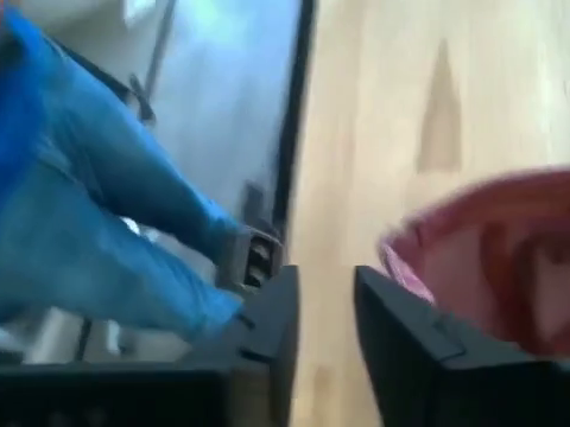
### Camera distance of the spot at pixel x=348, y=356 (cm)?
25.9 cm

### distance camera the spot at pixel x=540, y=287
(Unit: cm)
18.6 cm

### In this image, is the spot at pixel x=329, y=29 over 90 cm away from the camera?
No

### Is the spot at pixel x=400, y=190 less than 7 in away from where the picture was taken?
No

